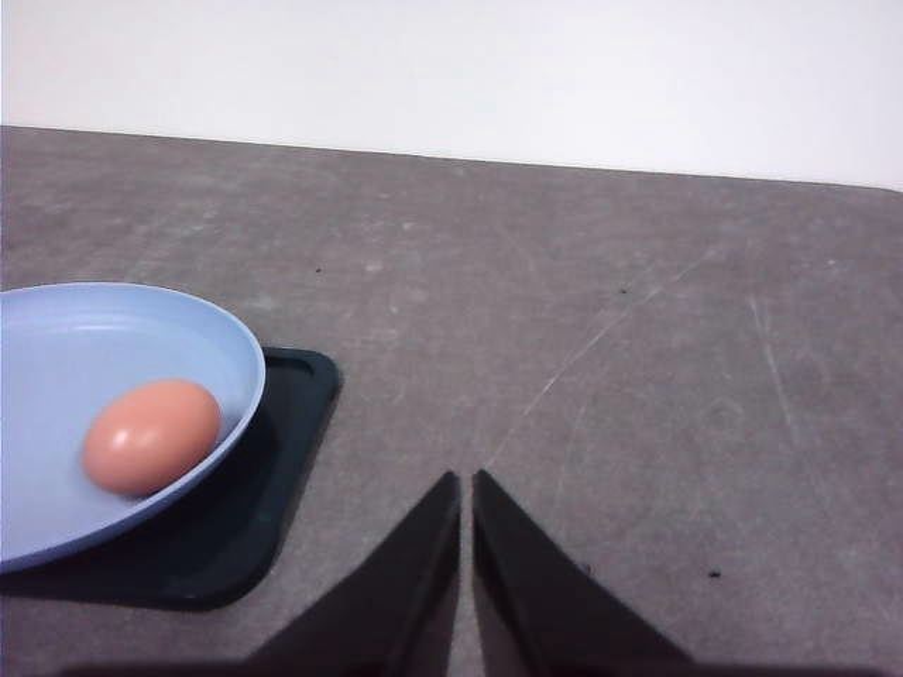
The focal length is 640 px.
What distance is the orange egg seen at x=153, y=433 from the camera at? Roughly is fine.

approximately 10 inches

